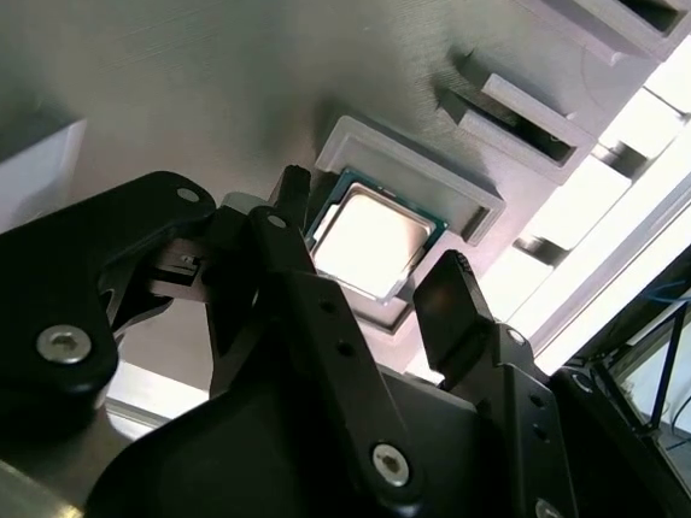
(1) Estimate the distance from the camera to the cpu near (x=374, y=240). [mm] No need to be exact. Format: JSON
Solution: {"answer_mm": 151}
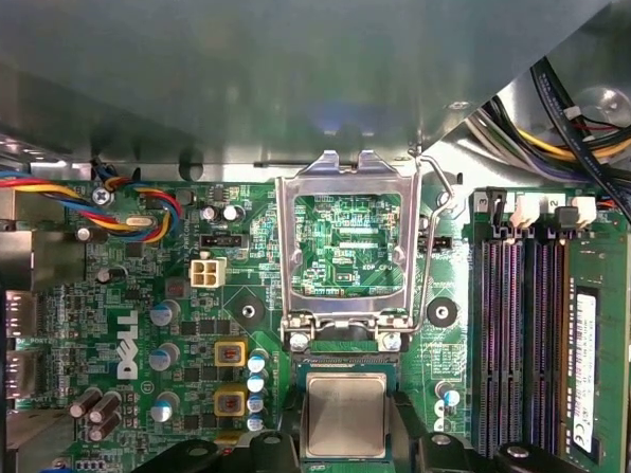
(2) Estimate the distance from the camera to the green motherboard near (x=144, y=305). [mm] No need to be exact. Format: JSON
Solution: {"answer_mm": 162}
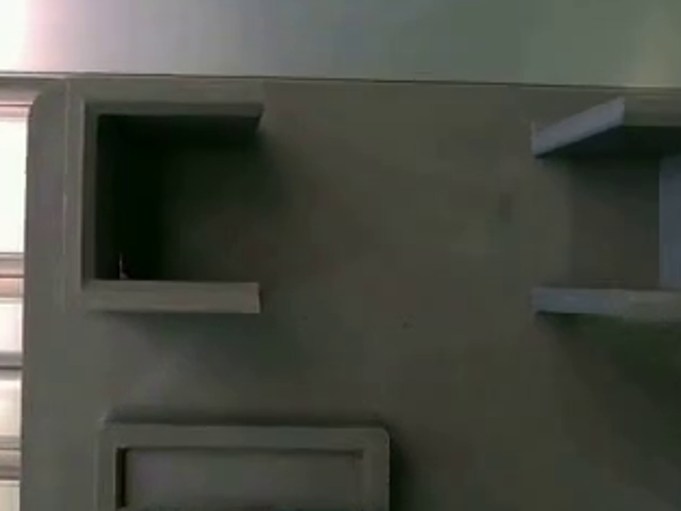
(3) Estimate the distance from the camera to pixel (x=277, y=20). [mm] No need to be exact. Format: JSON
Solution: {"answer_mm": 189}
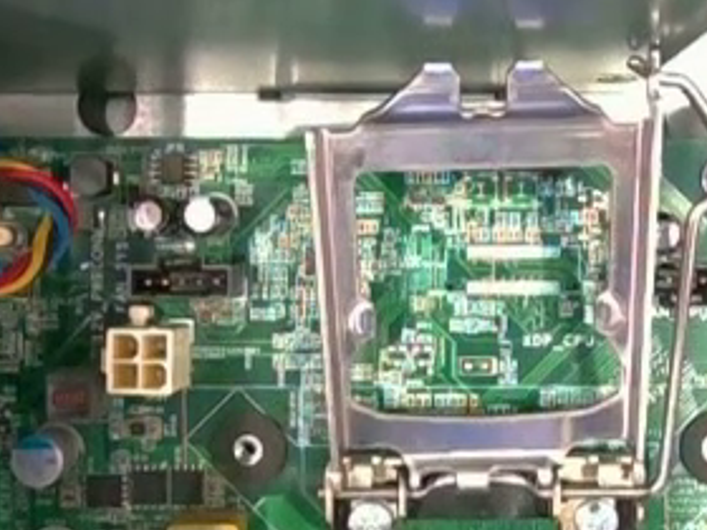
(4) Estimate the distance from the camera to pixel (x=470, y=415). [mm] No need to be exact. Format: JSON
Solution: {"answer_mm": 156}
